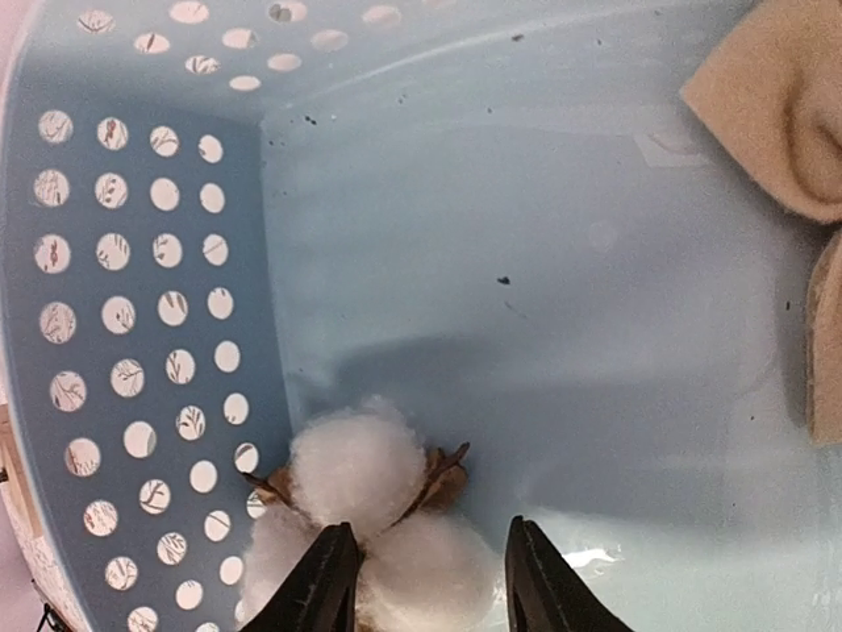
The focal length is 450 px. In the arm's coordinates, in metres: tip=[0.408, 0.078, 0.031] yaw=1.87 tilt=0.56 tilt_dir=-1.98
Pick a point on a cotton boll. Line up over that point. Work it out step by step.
Cotton boll: at (428, 573)
Spot straight below the gripper: (429, 543)
Offset right in the picture ≈ 0.002 m
Offset up in the picture ≈ -0.005 m
Picture right, in the arm's axes = (cos(yaw), sin(yaw)) = (cos(1.87), sin(1.87)) = (-0.295, 0.956)
Picture up, in the arm's axes = (-sin(yaw), cos(yaw)) = (-0.956, -0.295)
Move = offset right × picture right + offset up × picture up = 0.002 × (-0.295, 0.956) + (-0.005) × (-0.956, -0.295) = (0.004, 0.003) m
Target = tip + move = (0.408, 0.078) + (0.004, 0.003) = (0.412, 0.081) m
Length of the move = √(0.004² + 0.003²) = 0.005 m
Lined up to begin with (within 0.02 m)? 0.005 < 0.02, so yes
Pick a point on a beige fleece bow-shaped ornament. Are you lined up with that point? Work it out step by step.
Beige fleece bow-shaped ornament: at (767, 91)
Spot straight below the gripper: (429, 543)
Offset right in the picture ≈ 0.071 m
Offset up in the picture ≈ 0.096 m
Picture right, in the arm's axes = (cos(yaw), sin(yaw)) = (cos(1.87), sin(1.87)) = (-0.295, 0.956)
Picture up, in the arm's axes = (-sin(yaw), cos(yaw)) = (-0.956, -0.295)
Move = offset right × picture right + offset up × picture up = 0.071 × (-0.295, 0.956) + 0.096 × (-0.956, -0.295) = (-0.113, 0.040) m
Target = tip + move = (0.408, 0.078) + (-0.113, 0.040) = (0.295, 0.118) m
Length of the move = √((-0.113)² + 0.040²) = 0.120 m
Lined up (within 0.02 m)? 0.120 ≥ 0.02, so no
